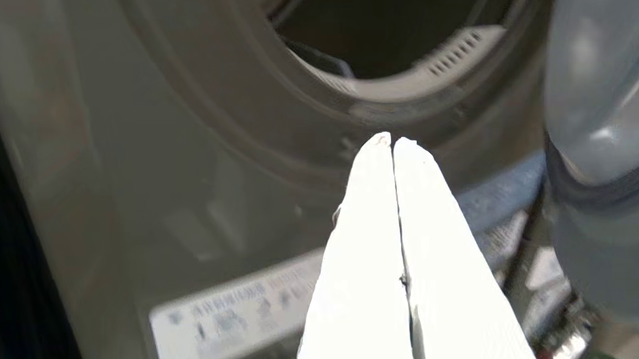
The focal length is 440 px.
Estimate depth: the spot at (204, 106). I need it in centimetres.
Roughly 31.2 centimetres

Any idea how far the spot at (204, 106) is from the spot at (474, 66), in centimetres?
Roughly 33.0 centimetres

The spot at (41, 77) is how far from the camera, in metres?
Roughly 0.250 metres

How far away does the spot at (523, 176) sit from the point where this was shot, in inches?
Roughly 25.3 inches

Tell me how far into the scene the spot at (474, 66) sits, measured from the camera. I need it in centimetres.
Roughly 50.2 centimetres

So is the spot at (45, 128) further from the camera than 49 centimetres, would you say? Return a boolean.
False

